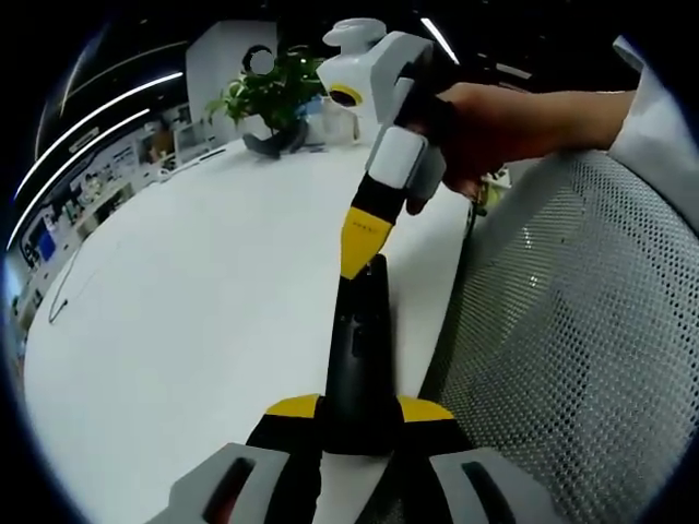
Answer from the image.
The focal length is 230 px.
Between the spot at pixel [399, 319] and the spot at pixel [250, 281], how much farther out is the latter in centimetres? Answer in JSON. Answer: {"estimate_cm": 2.9}
Between the spot at pixel [417, 402] and the spot at pixel [250, 344], how much farther out is the latter in centimetres? Answer in JSON. Answer: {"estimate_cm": 5.4}
Between the spot at pixel [365, 223] and the spot at pixel [410, 247], how much farther out is the latter in centimetres? Answer in JSON. Answer: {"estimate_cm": 9.9}
How far off is the spot at pixel [410, 247] from the spot at pixel [365, 223] in centimetres? Answer in JSON. Answer: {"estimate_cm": 10.9}
What's the depth to the spot at pixel [229, 345] in centimetres? Answer in JSON. Answer: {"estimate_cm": 14.6}
What's the length of the vector from the spot at pixel [399, 319] to the spot at pixel [229, 345] in centimetres? Answer in JSON. Answer: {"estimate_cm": 12.7}
Work out how far the spot at pixel [250, 344] is from the spot at pixel [417, 402]. Use centimetres. Answer in JSON. Answer: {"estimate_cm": 11.9}
